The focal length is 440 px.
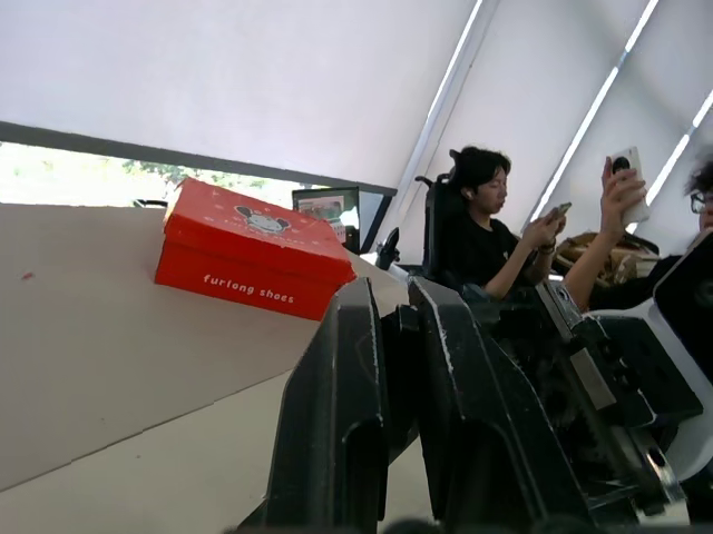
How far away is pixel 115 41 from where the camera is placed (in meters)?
0.68

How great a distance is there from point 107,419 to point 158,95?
637 mm

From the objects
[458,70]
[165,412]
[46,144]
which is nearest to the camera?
[165,412]

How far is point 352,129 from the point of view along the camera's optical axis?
1218 millimetres

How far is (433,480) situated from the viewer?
68 mm

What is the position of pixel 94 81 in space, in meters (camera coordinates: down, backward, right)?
(-0.284, -0.677, -0.406)

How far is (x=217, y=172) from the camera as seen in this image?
88.8cm

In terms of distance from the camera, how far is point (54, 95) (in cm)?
64.0

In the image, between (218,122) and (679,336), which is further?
(218,122)

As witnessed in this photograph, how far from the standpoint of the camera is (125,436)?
29.6 cm

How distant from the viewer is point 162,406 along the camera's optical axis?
0.33m

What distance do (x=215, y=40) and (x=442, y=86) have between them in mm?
927

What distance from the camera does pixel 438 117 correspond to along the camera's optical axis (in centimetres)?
155.0

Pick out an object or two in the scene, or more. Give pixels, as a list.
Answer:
- table [123, 334]

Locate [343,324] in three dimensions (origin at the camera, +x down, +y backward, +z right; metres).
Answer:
(0.010, -0.074, -0.002)

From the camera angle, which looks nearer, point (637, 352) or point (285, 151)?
point (637, 352)

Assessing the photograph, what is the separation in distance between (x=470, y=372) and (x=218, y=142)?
2.999ft

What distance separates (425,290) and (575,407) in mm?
84
